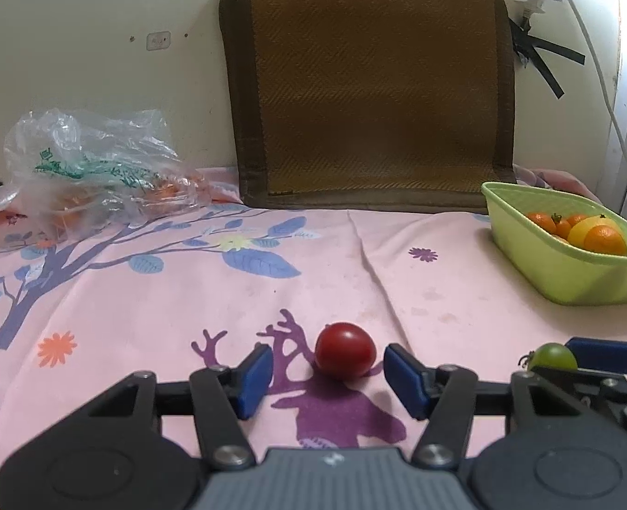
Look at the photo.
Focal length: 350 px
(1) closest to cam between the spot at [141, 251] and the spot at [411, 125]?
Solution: the spot at [141, 251]
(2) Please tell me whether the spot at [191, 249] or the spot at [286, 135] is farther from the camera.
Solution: the spot at [286, 135]
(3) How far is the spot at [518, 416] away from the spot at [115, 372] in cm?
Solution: 19.2cm
